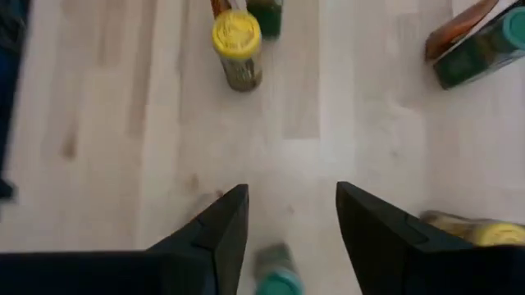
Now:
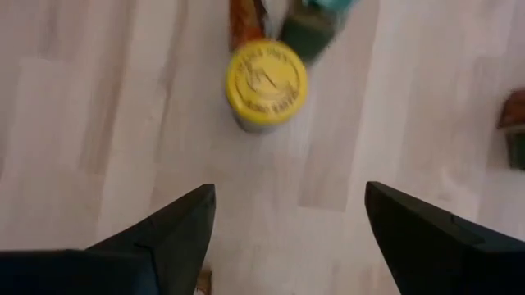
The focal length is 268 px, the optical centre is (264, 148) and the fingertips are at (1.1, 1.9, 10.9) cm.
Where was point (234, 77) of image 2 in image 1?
[216, 34]
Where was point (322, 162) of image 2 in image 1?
[296, 105]
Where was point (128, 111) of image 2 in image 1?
[156, 91]
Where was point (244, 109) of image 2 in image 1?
[224, 48]
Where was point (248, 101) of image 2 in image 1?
[226, 42]
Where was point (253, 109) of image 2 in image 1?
[229, 47]
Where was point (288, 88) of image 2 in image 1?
[248, 32]
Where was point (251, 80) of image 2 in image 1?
[226, 32]
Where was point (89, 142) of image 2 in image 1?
[131, 115]
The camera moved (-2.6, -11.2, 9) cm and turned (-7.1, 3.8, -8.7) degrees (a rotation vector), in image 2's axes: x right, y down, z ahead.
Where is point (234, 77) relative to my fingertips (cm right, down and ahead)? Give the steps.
Same point in image 1: (216, 34)
Lens distortion: small
Corrected for the turn = (216, 34) rotated by (7.1, -3.8, 8.7) degrees = (216, -17)
Shift in y = -17 - 77 = -94 px
Pixels from centre = -17 - 148 = -165 px
Depth = (focal length · move down - pixels from centre · move ahead) / shift = (268 · (-11.2) - (-165) · 9) / (-94) = (-3001.6 - (-1485)) / (-94) = -1516.6 / (-94) = 16.1 cm
Right of the camera = (x - centre x) · depth / focal length = (234 - 264) · 16.1 / 268 = -1.8 cm
Down from the camera = (y - centre y) · depth / focal length = (77 - 148) · 16.1 / 268 = -4.3 cm
From the fingertips = (right, down, depth) - fingertips = (-1.8, -4.3, 16.1) - (1.1, 1.9, 10.9) = (-2.9, -6.2, 5.2) cm
Between the fingers? no
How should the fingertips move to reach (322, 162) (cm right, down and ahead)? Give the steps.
Same point in image 1: (296, 105)
Lens distortion: small
Corrected for the turn = (296, 105) rotated by (7.1, -3.8, 8.7) degrees = (288, 75)
Shift in y = 75 - 162 = -87 px
Pixels from centre = 75 - 148 = -73 px
Depth = (focal length · move down - pixels from centre · move ahead) / shift = (268 · (-11.2) - (-73) · 9) / (-87) = (-3001.6 - (-657)) / (-87) = -2344.6 / (-87) = 26.9 cm
Right of the camera = (x - centre x) · depth / focal length = (322 - 264) · 26.9 / 268 = 5.8 cm
Down from the camera = (y - centre y) · depth / focal length = (162 - 148) · 26.9 / 268 = 1.4 cm
From the fingertips = (right, down, depth) - fingertips = (5.8, 1.4, 26.9) - (1.1, 1.9, 10.9) = (4.7, -0.5, 16.0) cm
Between the fingers? no
